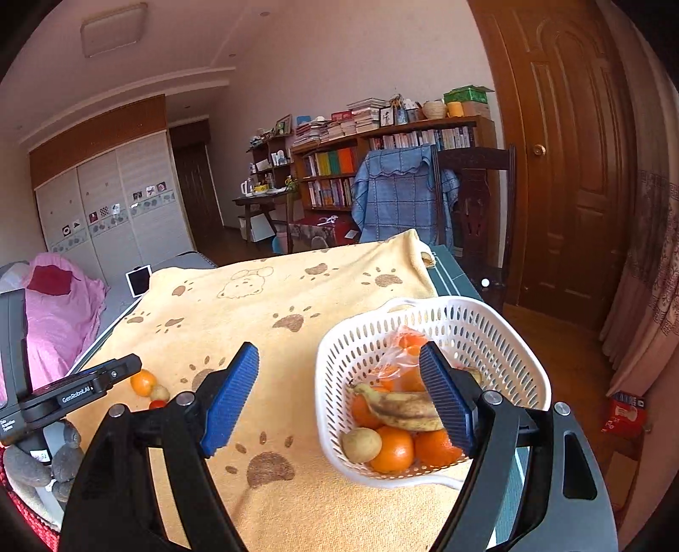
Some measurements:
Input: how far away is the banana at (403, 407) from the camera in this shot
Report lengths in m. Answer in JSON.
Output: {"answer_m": 0.155}
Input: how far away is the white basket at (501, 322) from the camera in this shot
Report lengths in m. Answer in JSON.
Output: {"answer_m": 0.191}
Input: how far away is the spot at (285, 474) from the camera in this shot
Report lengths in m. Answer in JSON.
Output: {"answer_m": 0.173}
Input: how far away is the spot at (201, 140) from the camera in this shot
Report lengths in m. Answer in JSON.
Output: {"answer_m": 4.261}
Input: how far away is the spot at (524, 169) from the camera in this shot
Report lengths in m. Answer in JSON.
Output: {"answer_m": 1.014}
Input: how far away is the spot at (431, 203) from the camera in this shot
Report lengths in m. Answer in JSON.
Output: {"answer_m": 1.155}
